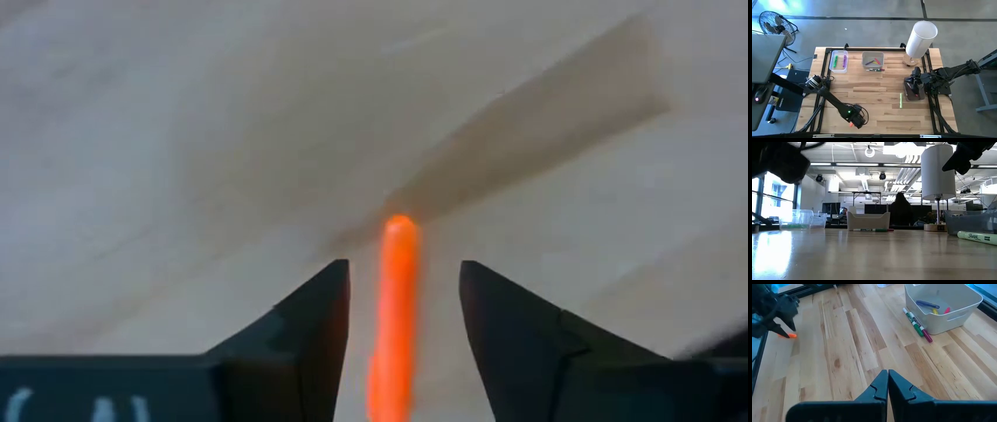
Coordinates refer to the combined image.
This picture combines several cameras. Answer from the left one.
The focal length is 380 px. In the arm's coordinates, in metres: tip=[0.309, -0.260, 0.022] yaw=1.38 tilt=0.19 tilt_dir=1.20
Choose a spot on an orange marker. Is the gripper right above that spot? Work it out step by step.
Orange marker: pixel (397, 306)
Spot straight below the gripper: (400, 259)
Error right in the picture ≈ -0.001 m
Error up in the picture ≈ -0.018 m
Picture right, in the arm's axes = (cos(yaw), sin(yaw)) = (cos(1.38), sin(1.38)) = (0.190, 0.982)
Picture up, in the arm's axes = (-sin(yaw), cos(yaw)) = (-0.982, 0.190)
Move = error right × picture right + error up × picture up = -0.001 × (0.190, 0.982) + (-0.018) × (-0.982, 0.190) = (0.017, -0.004) m
Target = tip + move = (0.309, -0.260) + (0.017, -0.004) = (0.326, -0.264) m
Distance to move = √(0.017² + (-0.004)²) = 0.017 m
Lined up (within 0.02 m)? 0.017 < 0.02, so yes
